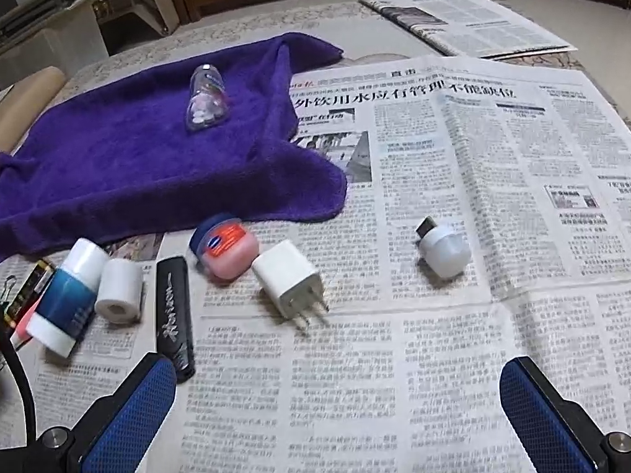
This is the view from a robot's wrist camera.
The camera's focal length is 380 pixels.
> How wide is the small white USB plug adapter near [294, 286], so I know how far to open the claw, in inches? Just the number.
1.1
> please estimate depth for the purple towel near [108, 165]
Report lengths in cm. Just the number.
31.4
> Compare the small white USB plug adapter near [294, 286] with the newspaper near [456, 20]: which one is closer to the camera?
small white USB plug adapter
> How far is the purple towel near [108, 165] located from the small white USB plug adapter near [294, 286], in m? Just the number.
0.254
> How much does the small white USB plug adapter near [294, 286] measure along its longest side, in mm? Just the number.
38
